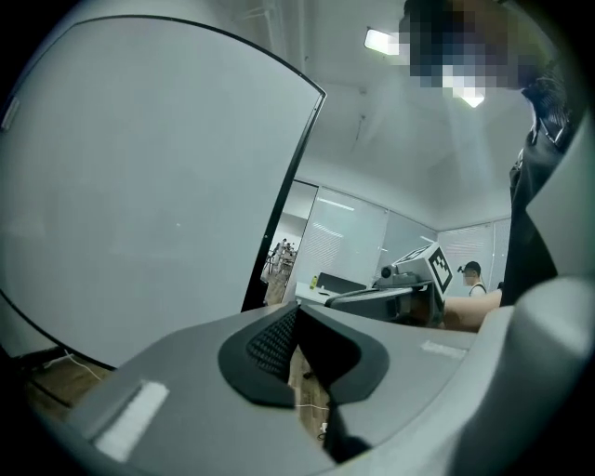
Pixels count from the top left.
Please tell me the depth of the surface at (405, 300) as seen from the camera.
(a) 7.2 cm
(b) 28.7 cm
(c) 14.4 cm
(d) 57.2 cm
c
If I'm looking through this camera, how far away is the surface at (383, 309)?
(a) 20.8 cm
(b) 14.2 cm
b
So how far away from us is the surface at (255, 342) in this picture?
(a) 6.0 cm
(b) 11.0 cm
a
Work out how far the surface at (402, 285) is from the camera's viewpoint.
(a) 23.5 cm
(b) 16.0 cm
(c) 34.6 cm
b
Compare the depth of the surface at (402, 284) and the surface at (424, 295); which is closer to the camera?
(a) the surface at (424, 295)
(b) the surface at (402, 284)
a
